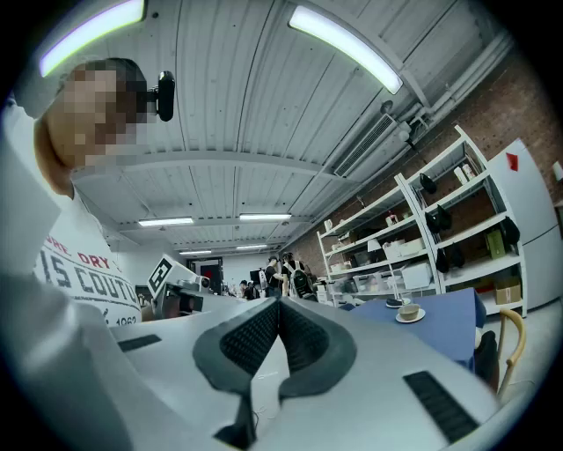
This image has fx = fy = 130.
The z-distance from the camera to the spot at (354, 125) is 1.49m.
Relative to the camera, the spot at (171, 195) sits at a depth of 2.02m.
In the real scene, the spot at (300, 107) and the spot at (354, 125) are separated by 0.87m, point to point.
